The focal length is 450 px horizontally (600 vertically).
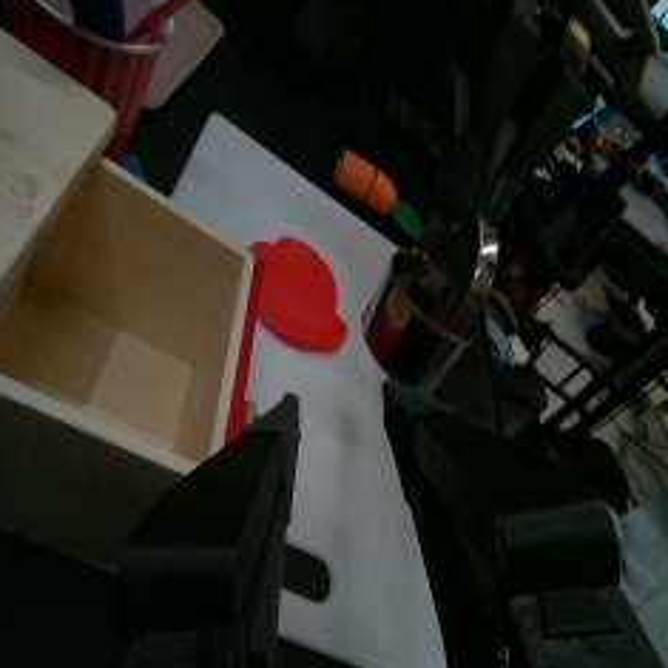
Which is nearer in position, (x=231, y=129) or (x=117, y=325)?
(x=117, y=325)

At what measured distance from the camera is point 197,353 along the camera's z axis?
0.245 m

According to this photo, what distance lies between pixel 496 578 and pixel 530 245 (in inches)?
25.45

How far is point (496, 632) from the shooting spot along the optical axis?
77 millimetres

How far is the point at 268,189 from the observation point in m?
0.379

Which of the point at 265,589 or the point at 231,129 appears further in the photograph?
the point at 231,129

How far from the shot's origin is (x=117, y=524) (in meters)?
0.168

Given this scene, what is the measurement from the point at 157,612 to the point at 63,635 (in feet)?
0.466

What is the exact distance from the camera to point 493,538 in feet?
0.242

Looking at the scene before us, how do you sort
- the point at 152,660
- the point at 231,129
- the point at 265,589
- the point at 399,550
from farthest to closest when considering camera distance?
1. the point at 231,129
2. the point at 399,550
3. the point at 265,589
4. the point at 152,660

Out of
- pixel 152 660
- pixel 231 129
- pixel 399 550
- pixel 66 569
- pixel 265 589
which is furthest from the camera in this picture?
pixel 231 129

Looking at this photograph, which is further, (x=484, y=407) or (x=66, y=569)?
(x=484, y=407)

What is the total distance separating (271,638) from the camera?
0.101 m

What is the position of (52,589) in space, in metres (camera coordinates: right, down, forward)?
(-0.114, 0.078, 0.178)

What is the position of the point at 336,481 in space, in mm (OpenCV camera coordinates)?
(2, 69, 276)

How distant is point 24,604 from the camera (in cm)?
17.1

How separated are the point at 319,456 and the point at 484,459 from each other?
19.6 centimetres

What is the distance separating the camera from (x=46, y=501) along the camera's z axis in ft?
0.535

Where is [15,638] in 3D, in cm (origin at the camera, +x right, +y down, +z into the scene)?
(-12.0, 8.6, 16.5)

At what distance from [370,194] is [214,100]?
0.159 m

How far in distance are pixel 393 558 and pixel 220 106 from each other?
321 mm

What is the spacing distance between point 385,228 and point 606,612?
1.306ft

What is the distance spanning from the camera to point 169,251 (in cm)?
21.2
